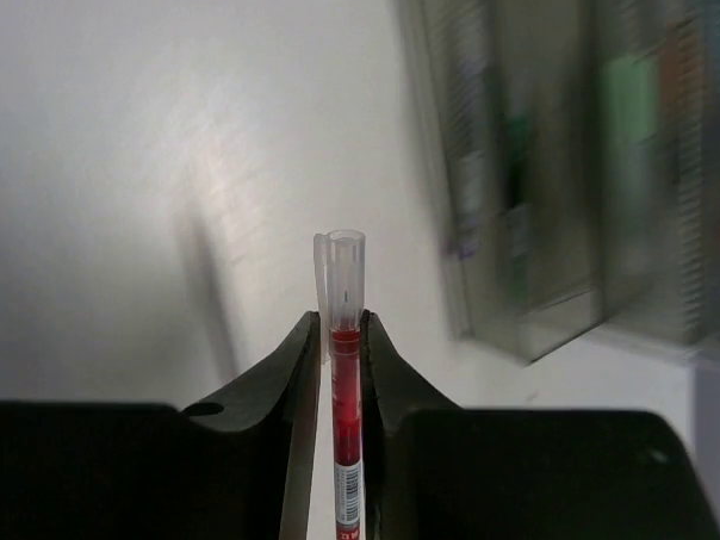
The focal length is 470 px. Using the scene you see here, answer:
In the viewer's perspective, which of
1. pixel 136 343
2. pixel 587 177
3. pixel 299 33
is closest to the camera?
pixel 136 343

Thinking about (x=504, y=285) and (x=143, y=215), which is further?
(x=504, y=285)

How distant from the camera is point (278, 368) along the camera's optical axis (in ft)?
0.317

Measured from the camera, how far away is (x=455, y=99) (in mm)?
277

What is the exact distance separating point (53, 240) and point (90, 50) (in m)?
0.079

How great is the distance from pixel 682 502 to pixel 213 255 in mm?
212

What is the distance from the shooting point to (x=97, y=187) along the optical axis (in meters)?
0.195

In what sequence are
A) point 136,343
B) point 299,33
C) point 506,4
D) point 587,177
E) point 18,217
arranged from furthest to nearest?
point 506,4, point 587,177, point 299,33, point 136,343, point 18,217

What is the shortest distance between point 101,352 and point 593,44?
0.936 feet

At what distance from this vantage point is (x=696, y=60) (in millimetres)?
198

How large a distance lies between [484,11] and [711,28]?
0.413ft

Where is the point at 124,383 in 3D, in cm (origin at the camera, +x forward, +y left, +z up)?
(20.7, 10.5, -5.1)

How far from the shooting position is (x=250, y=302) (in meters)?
0.232

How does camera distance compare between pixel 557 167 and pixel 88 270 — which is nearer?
pixel 88 270

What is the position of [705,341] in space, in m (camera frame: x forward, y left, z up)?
(0.211, -0.159, -0.033)

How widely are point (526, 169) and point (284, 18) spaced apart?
169 millimetres

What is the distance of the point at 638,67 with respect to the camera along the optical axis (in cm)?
22.4

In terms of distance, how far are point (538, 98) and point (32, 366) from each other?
311 millimetres

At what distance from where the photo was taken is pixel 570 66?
0.881 feet

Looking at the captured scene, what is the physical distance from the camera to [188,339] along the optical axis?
219mm

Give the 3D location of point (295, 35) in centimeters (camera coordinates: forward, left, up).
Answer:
(22.8, 3.2, 11.5)

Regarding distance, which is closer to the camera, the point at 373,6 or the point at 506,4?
the point at 373,6

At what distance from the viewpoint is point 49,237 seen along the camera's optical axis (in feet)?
0.620
